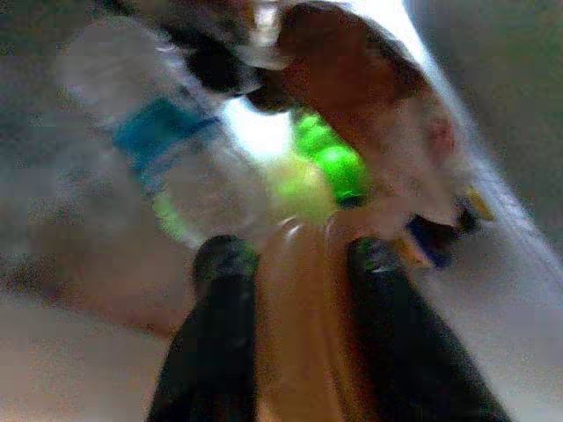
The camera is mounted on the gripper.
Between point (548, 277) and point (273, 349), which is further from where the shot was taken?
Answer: point (548, 277)
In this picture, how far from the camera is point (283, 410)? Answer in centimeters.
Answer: roughly 6.9 centimeters
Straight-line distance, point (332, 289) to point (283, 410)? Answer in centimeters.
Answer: roughly 2.6 centimeters
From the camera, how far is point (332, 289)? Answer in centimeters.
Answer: roughly 8.0 centimeters
